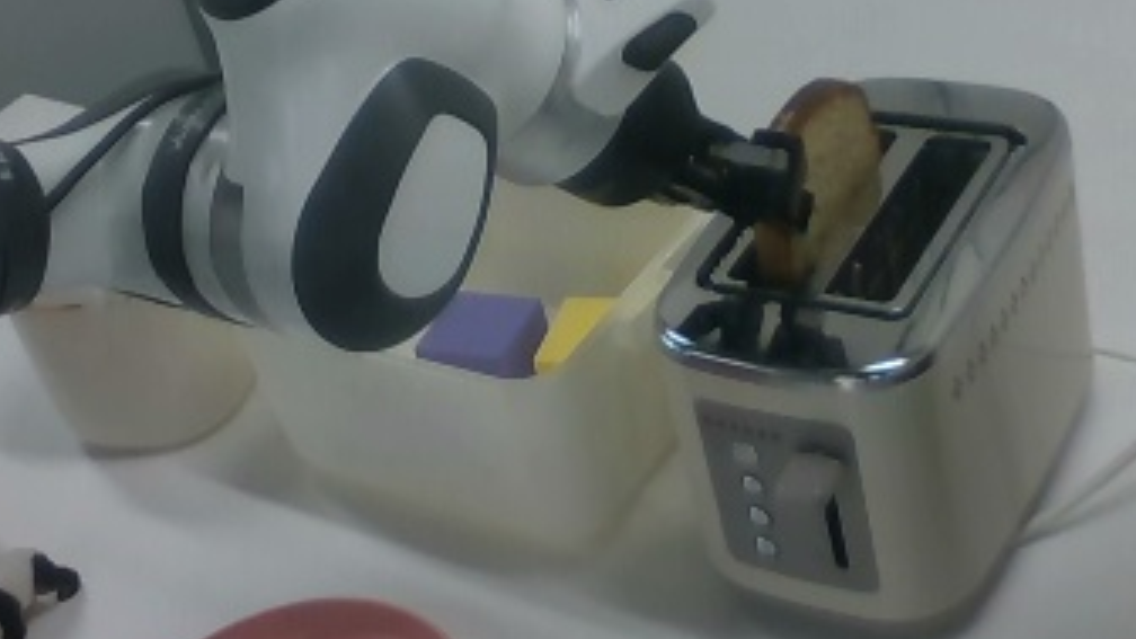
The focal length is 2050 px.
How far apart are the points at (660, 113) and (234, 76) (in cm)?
20.6
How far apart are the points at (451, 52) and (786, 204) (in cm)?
22.5
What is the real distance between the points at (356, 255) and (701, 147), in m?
0.214
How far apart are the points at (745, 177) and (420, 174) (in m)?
0.245
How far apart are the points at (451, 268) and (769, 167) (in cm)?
19.3
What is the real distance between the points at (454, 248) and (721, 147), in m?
0.184
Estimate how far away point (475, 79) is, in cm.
79.1
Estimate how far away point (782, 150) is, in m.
0.909
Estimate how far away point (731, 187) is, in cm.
95.5
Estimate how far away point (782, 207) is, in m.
0.948
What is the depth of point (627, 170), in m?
0.884
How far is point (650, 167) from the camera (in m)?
0.890
